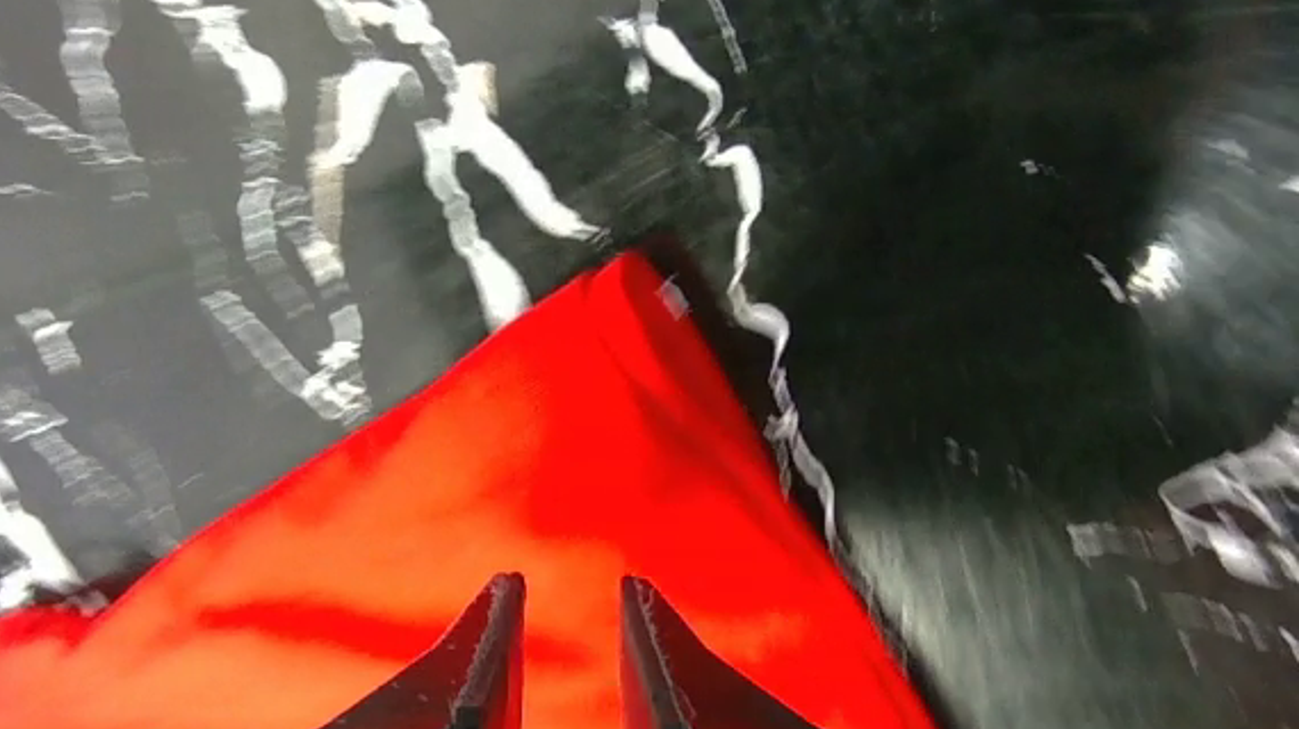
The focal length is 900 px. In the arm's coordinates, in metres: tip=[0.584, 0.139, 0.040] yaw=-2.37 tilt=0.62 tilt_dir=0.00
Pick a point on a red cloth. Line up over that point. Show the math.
Red cloth: pixel (586, 454)
Going straight down, the gripper lands at: (609, 548)
Error right in the image ~ -0.004 m
Error up in the image ~ 0.018 m
Image right, in the arm's axes = (cos(yaw), sin(yaw)) = (cos(-2.37), sin(-2.37)) = (-0.717, -0.697)
Image up, in the arm's axes = (-sin(yaw), cos(yaw)) = (0.697, -0.717)
Move = error right * image right + error up * image up = -0.004 * (-0.717, -0.697) + 0.018 * (0.697, -0.717) = (0.015, -0.010) m
Goal = tip + move = (0.584, 0.139) + (0.015, -0.010) = (0.599, 0.129) m
Distance to move = sqrt(0.015**2 + (-0.010)**2) = 0.018 m
Lined up to begin with (within 0.02 m)? 0.018 < 0.02, so yes
